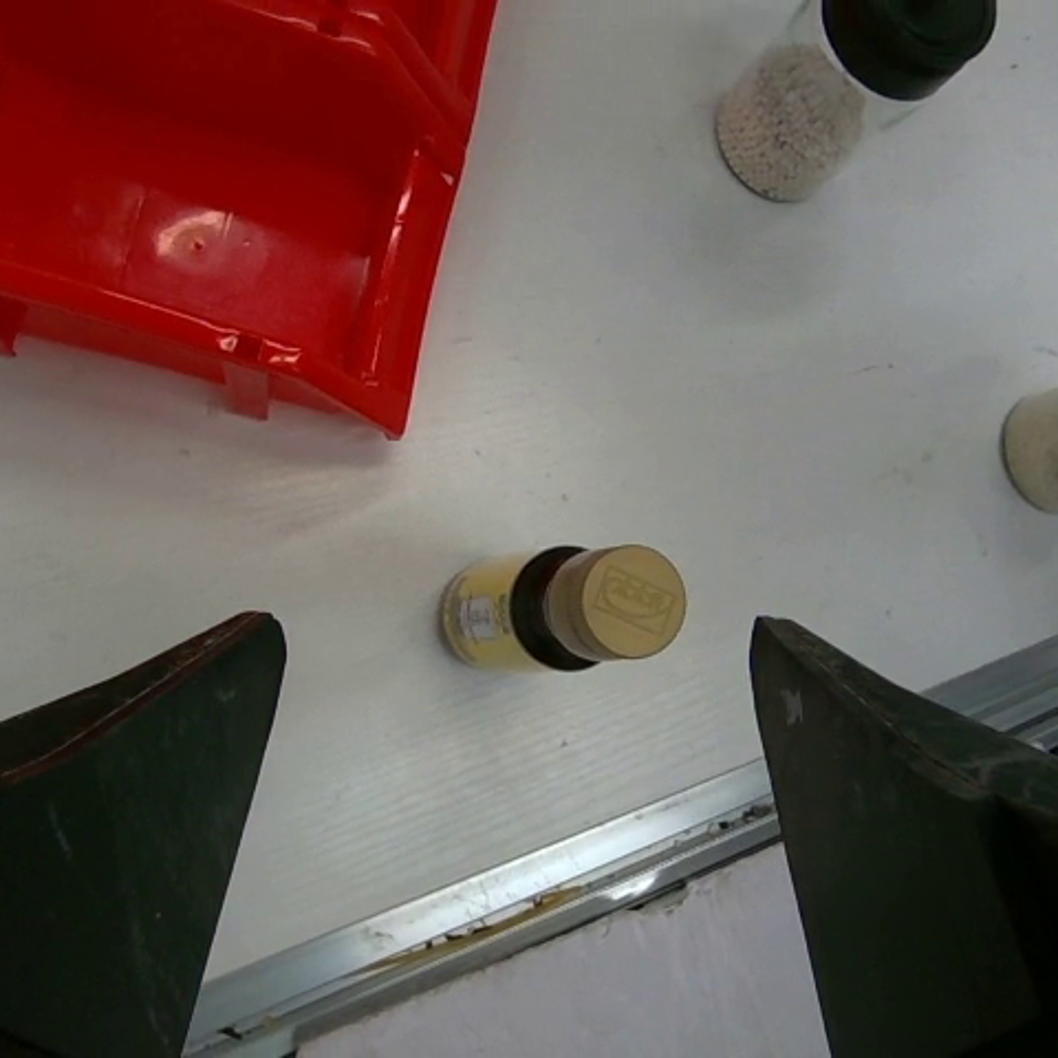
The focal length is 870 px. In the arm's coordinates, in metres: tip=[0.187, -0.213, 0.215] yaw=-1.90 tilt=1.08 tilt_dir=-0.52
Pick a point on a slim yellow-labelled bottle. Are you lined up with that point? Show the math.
Slim yellow-labelled bottle: pixel (563, 607)
Where the gripper would land, going straight down: (359, 657)
Error right in the image ≈ 0.032 m
Error up in the image ≈ 0.010 m
Image right, in the arm's axes = (cos(yaw), sin(yaw)) = (cos(-1.90), sin(-1.90)) = (-0.323, -0.946)
Image up, in the arm's axes = (-sin(yaw), cos(yaw)) = (0.946, -0.323)
Move = error right × image right + error up × image up = 0.032 × (-0.323, -0.946) + 0.010 × (0.946, -0.323) = (-0.001, -0.034) m
New position = tip + move = (0.187, -0.213) + (-0.001, -0.034) = (0.186, -0.247) m
Distance to move = √((-0.001)² + (-0.034)²) = 0.034 m
Lined up (within 0.02 m)? 0.034 ≥ 0.02, so no
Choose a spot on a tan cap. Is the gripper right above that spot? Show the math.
Tan cap: pixel (627, 594)
Where the gripper would land, going straight down: (359, 657)
Error right in the image ≈ 0.044 m
Error up in the image ≈ 0.013 m
Image right, in the arm's axes = (cos(yaw), sin(yaw)) = (cos(-1.90), sin(-1.90)) = (-0.323, -0.946)
Image up, in the arm's axes = (-sin(yaw), cos(yaw)) = (0.946, -0.323)
Move = error right × image right + error up × image up = 0.044 × (-0.323, -0.946) + 0.013 × (0.946, -0.323) = (-0.002, -0.046) m
New position = tip + move = (0.187, -0.213) + (-0.002, -0.046) = (0.185, -0.259) m
Distance to move = √((-0.002)² + (-0.046)²) = 0.046 m
Lined up (within 0.02 m)? 0.046 ≥ 0.02, so no
